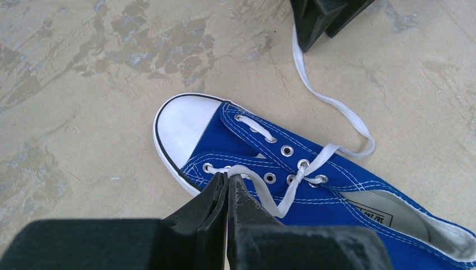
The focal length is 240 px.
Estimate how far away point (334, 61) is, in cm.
26.2
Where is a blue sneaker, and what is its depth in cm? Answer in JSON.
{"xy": [214, 139], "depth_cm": 20.2}
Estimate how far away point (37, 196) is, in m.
0.239
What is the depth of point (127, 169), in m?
0.241
